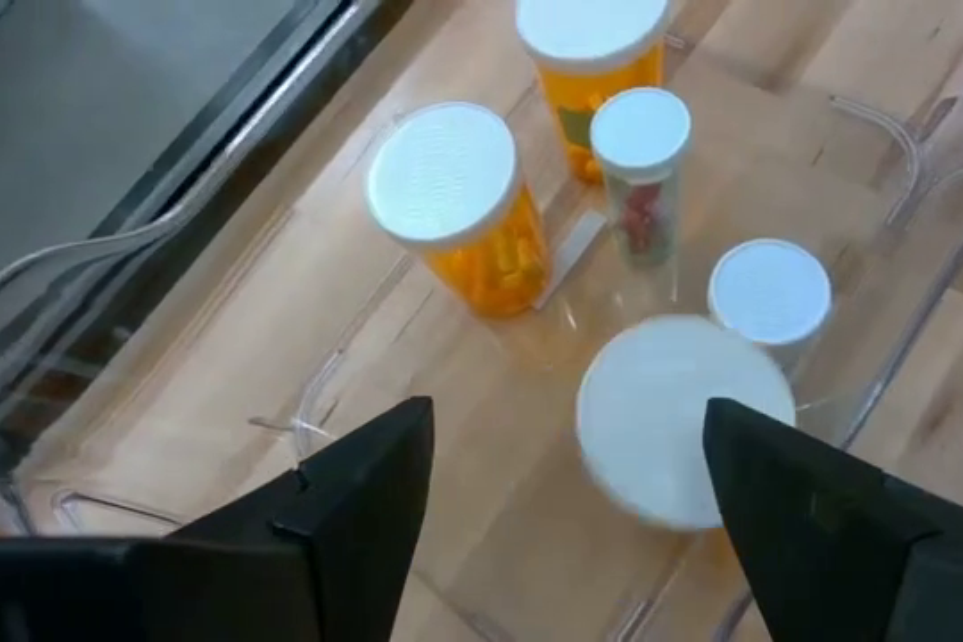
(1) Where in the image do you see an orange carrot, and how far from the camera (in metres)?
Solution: No orange carrot visible
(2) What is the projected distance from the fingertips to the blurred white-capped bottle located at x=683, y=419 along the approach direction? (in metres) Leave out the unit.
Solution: 0.020
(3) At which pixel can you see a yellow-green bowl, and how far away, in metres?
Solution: Yellow-green bowl not found
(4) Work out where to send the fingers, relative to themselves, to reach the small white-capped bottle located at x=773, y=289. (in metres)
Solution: right by 0.048, up by 0.017, forward by 0.034
